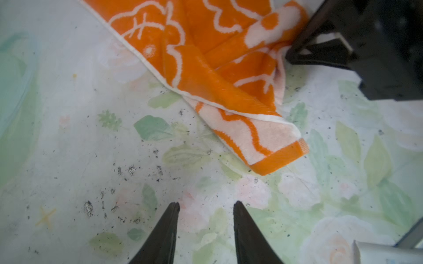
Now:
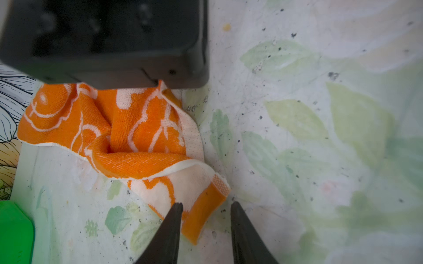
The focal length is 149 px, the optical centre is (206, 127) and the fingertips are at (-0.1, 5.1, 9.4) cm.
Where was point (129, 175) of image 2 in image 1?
[224, 101]
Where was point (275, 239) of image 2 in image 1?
[299, 200]
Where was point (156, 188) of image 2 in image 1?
[235, 123]
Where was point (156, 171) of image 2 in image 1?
[251, 111]
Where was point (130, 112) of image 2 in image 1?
[243, 51]
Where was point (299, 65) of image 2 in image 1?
[368, 114]
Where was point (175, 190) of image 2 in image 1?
[259, 133]
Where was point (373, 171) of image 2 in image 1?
[368, 189]
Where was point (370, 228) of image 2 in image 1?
[351, 213]
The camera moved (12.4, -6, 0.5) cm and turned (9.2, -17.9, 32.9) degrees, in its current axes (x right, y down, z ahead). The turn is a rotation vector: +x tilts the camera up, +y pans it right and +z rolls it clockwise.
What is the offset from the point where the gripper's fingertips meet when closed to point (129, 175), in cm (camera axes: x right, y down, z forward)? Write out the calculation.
In image 1: (224, 101)
Lens distortion: small
With the camera's turn undone = (224, 101) rotated by (-9.2, 17.9, -32.9) degrees = (259, 104)
Shift in x = 259 − 129 = 130 px
Pixels from centre = 259 − 206 = 53 px
Depth = (focal length × move right − pixels from centre × move ahead) ÷ shift = (149 × 12.4 − 53 × 0.5) ÷ 130 = (1847.6 − 26.5) ÷ 130 = 1821.1 ÷ 130 = 14.0 cm
Right of the camera ≈ -7.3 cm
Down from the camera ≈ 4.2 cm
Offset = (right, down, depth) − fingertips = (-7.3, 4.2, 14.0) − (-0.1, 5.1, 9.4) = (-7.2, -0.9, 4.6) cm
Would the fingertips close on that exact spot? no
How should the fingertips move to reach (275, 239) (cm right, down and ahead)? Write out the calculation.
In image 1: (299, 200)
Lens distortion: small
With the camera's turn undone = (299, 200) rotated by (-9.2, 17.9, -32.9) degrees = (445, 154)
Shift in x = 445 − 275 = 170 px
Pixels from centre = 445 − 206 = 239 px
Depth = (focal length × move right − pixels from centre × move ahead) ÷ shift = (149 × 12.4 − 239 × 0.5) ÷ 170 = (1847.6 − 119.5) ÷ 170 = 1728.1 ÷ 170 = 10.2 cm
Right of the camera ≈ 4.8 cm
Down from the camera ≈ 7.2 cm
Offset = (right, down, depth) − fingertips = (4.8, 7.2, 10.2) − (-0.1, 5.1, 9.4) = (4.9, 2.1, 0.8) cm
Would the fingertips close on that exact spot? no
